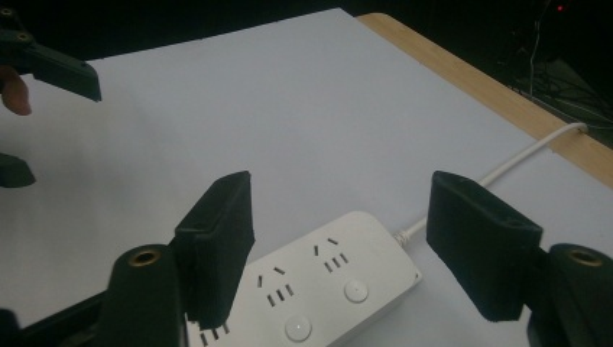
Question: What's the range from the camera to the point at (258, 145)?
Answer: 31.9 centimetres.

Question: Is it more than 10 centimetres from the camera to the point at (133, 149)? Reply YES or NO.
Answer: YES.

Question: Locate the power strip and estimate the distance from the camera (cm). Not visible? Then just say "n/a".
Answer: (318, 288), 19.7 centimetres

